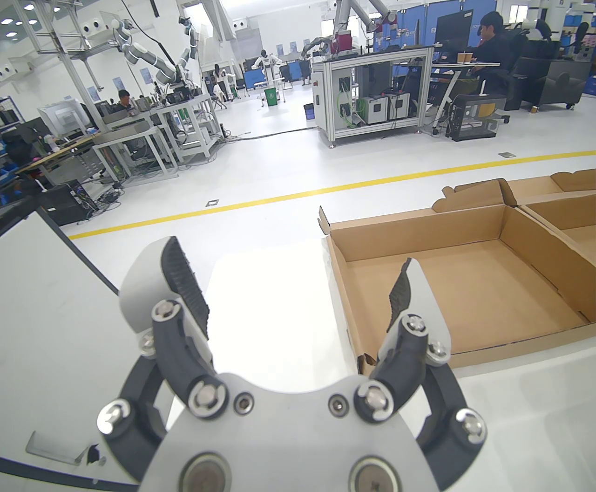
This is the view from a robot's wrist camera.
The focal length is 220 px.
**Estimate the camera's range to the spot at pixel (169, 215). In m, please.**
about 2.268 meters

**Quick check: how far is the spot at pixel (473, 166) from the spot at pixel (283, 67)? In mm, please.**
about 5974 millimeters

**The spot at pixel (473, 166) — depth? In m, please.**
about 1.966 meters

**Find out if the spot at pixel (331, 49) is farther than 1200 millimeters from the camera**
yes

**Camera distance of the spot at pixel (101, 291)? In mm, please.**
about 498 millimeters

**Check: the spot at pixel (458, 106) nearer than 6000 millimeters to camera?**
yes

